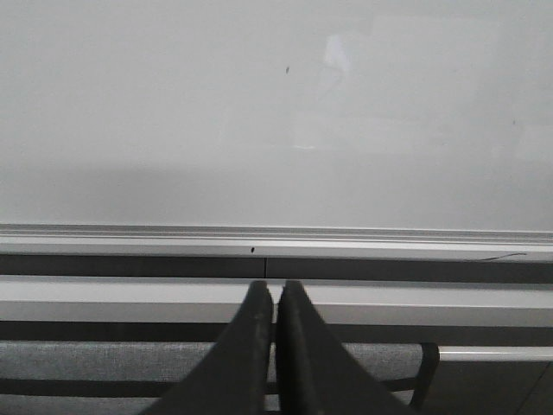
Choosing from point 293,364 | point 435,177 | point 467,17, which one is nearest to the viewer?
point 293,364

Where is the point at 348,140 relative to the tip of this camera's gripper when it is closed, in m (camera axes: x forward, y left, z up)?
(0.123, -0.041, 0.061)

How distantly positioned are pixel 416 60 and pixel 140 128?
153 millimetres

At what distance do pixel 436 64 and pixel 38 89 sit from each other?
21.0cm

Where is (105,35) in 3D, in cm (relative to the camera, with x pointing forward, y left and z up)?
(21.4, 8.5, 7.7)

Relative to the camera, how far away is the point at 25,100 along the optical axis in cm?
23.8

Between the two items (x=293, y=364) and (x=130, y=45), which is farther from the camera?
(x=130, y=45)

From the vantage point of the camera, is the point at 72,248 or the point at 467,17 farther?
the point at 72,248

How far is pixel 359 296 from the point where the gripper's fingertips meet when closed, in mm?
154

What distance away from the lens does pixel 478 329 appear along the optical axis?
0.282 m

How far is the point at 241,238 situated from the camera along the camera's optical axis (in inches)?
10.40

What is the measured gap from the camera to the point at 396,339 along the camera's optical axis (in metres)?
0.290

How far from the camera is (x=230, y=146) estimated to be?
247 millimetres

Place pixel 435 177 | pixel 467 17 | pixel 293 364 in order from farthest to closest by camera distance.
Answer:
pixel 435 177 → pixel 467 17 → pixel 293 364

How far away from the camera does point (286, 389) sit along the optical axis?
87 mm

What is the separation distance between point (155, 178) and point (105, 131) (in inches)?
1.55

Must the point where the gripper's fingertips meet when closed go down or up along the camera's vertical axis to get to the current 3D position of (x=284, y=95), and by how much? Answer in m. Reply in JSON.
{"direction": "up", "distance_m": 0.083}

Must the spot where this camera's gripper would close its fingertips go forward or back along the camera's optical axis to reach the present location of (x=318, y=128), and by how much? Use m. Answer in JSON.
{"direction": "forward", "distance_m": 0.120}

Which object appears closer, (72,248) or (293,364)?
(293,364)

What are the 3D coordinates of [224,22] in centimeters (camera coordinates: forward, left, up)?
(20.7, 2.6, 8.1)

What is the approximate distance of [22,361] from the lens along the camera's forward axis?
27.9 cm

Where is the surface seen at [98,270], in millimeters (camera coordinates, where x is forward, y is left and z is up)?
(267, 112, -50)

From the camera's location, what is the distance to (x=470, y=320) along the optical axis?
0.268 meters

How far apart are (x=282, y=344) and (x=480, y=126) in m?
0.184

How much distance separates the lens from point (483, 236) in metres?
0.272

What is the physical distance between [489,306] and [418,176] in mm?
91

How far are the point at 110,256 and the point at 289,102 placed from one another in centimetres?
14.2
